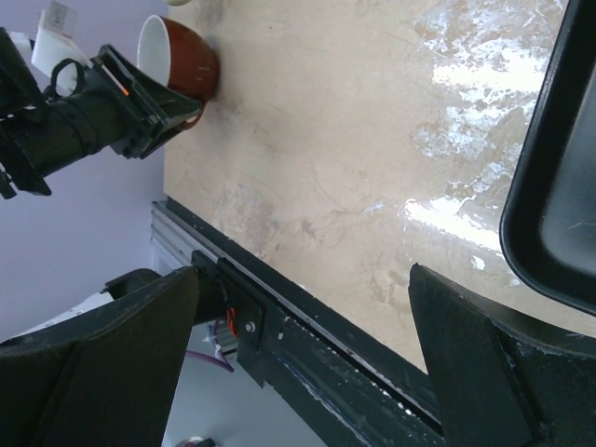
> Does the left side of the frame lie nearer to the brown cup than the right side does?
Yes.
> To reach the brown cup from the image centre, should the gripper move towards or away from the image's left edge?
Towards.
